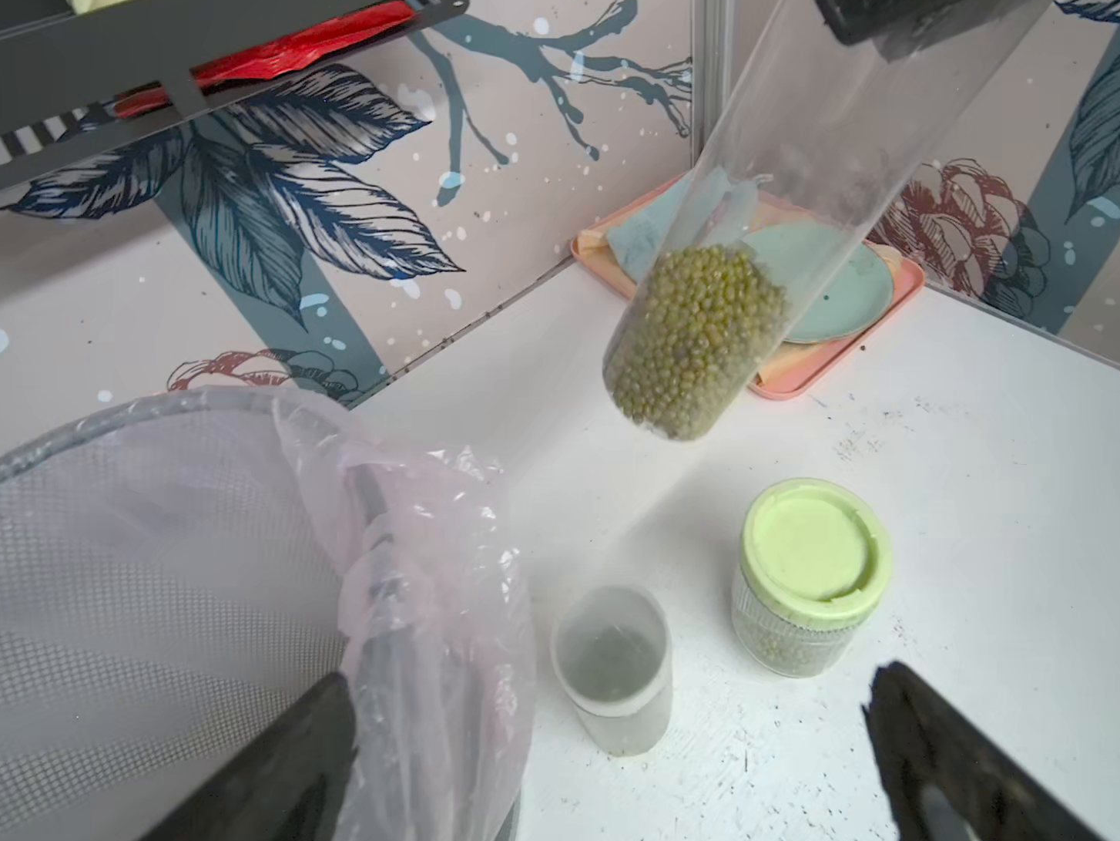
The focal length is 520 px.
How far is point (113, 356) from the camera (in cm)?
46.3
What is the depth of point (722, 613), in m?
0.408
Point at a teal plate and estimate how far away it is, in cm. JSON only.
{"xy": [856, 297], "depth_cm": 58.2}
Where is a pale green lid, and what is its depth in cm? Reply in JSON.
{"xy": [816, 541], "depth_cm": 29.7}
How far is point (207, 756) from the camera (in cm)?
31.9
